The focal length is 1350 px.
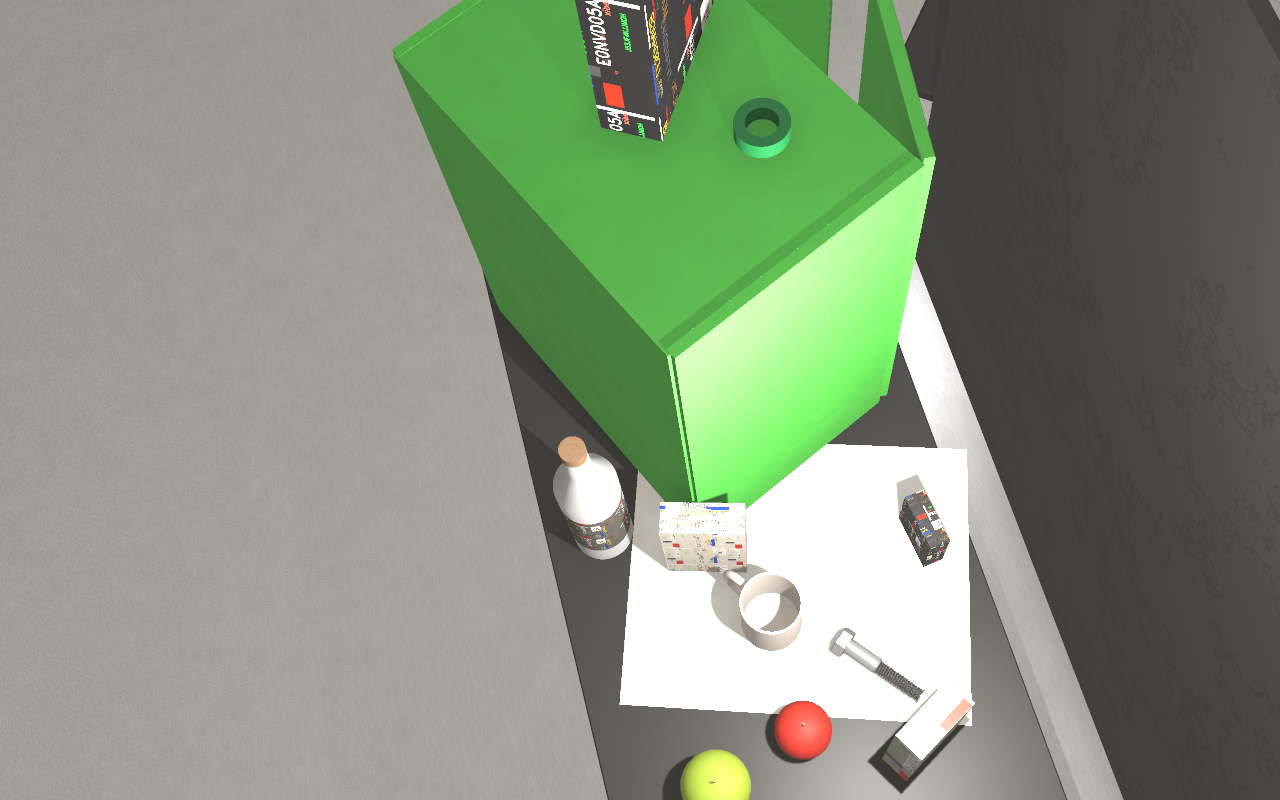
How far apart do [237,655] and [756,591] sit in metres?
1.417

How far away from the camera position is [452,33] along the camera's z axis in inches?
52.88

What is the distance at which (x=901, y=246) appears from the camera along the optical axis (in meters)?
1.363

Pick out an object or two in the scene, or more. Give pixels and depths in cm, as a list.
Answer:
- bolt (873, 663): 161.3 cm
- mug (768, 608): 167.1 cm

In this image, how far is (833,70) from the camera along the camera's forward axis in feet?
10.095

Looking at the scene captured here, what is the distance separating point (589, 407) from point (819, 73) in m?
0.617

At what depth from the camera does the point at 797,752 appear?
1.560 meters

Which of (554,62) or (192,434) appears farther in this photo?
(192,434)

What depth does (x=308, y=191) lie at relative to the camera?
3.079m

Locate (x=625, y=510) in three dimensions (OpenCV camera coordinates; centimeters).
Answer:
(-1.8, 13.4, 163.8)

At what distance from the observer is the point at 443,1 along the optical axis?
3251mm

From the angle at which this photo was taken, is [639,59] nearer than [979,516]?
Yes

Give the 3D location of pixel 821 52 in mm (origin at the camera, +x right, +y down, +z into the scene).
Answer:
(208, -397, 1546)

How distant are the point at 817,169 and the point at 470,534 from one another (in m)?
1.641

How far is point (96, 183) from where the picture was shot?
3140mm

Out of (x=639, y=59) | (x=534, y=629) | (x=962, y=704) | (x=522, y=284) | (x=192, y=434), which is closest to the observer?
(x=639, y=59)

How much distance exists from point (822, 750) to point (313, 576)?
57.15 inches

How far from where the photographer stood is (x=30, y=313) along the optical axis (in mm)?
3022
